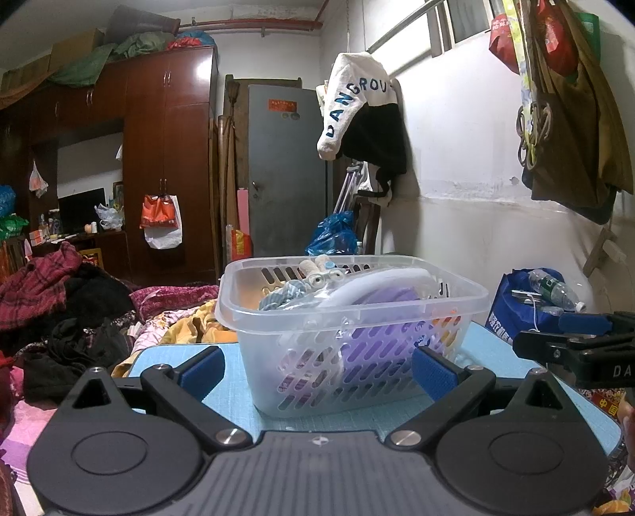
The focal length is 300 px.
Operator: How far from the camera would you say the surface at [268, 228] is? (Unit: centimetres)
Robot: 272.7cm
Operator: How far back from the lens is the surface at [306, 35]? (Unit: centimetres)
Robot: 238.7cm
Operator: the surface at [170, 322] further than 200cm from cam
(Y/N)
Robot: N
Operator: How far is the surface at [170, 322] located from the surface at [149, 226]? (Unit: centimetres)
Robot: 143.6cm
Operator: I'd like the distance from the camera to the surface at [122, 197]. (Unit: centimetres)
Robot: 223.6cm
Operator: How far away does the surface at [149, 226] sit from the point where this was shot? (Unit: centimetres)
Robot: 209.9cm
